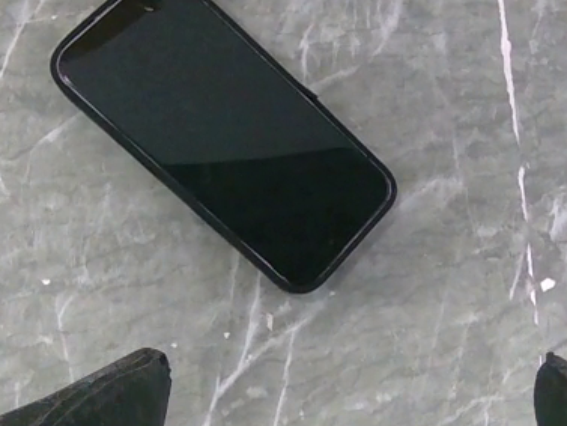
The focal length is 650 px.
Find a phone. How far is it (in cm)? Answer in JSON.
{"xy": [169, 76], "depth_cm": 28.5}
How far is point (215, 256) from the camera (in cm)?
29.5
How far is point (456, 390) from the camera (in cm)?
32.2
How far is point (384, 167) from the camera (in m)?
0.308
